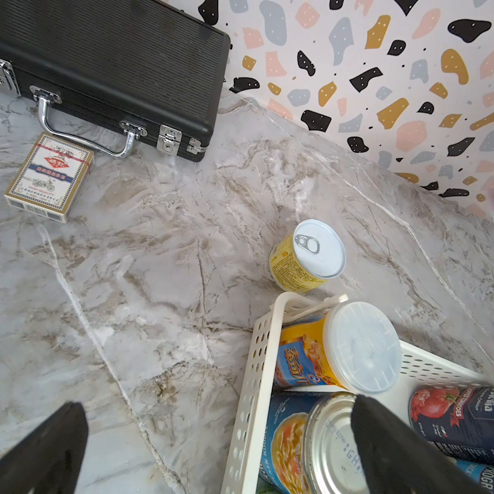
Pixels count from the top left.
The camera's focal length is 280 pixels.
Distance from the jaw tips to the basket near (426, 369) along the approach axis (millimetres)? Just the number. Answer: 174
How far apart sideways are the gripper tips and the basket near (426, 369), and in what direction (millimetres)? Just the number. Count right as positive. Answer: 245
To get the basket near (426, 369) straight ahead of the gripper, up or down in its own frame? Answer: down
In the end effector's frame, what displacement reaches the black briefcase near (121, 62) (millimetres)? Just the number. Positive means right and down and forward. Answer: [-120, -133, 343]
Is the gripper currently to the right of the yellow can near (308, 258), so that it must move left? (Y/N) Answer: N
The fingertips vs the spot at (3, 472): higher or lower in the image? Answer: higher
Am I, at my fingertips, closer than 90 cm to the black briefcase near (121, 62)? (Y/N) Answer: Y
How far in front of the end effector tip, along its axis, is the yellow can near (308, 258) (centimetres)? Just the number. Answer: 23.0
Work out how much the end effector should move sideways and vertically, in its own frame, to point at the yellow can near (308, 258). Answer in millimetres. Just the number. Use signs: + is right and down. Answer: [105, 62]
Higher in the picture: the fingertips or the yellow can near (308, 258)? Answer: the yellow can near (308, 258)
